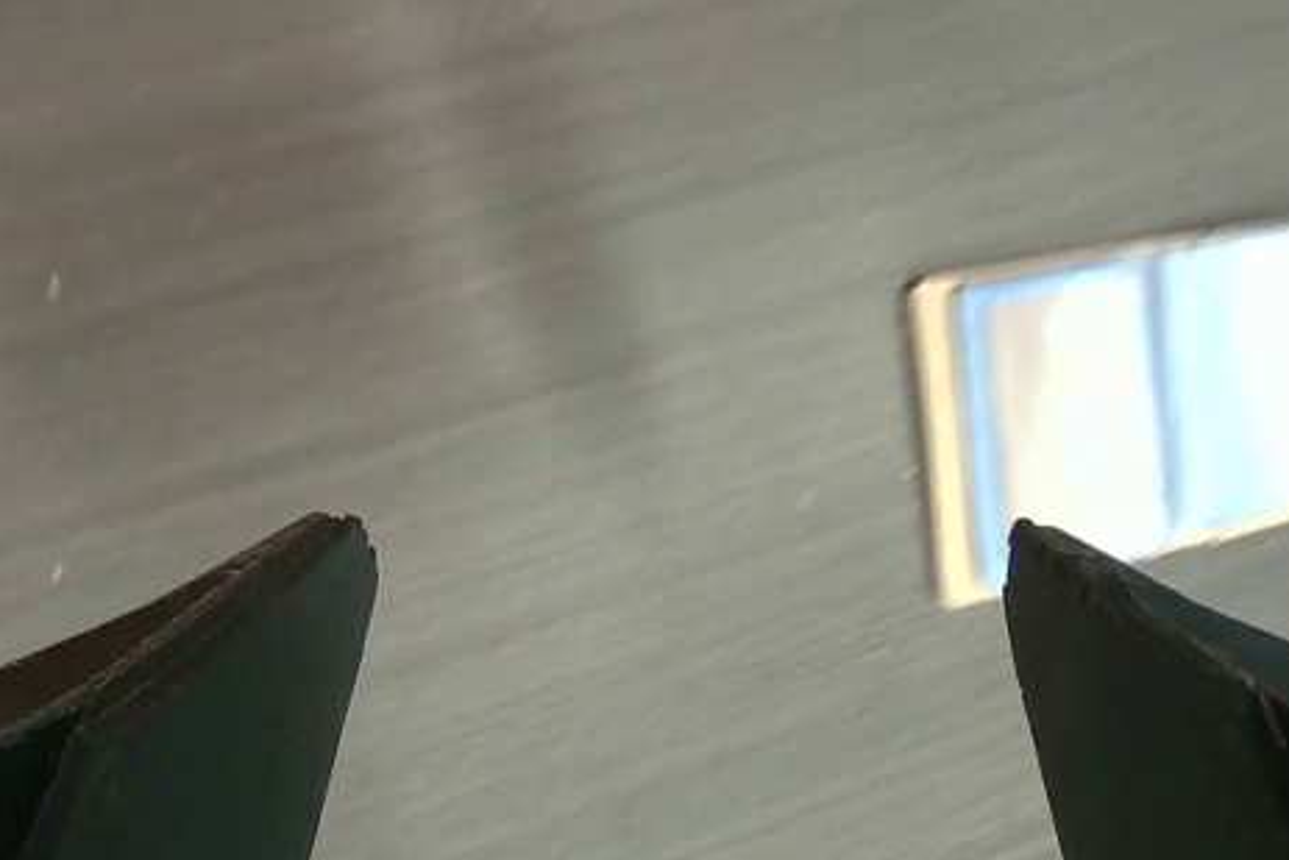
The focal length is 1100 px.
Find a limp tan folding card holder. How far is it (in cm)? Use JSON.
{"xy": [1142, 396], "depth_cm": 35.0}
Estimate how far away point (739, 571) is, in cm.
32.9
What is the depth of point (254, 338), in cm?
28.3
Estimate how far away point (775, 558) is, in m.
0.33
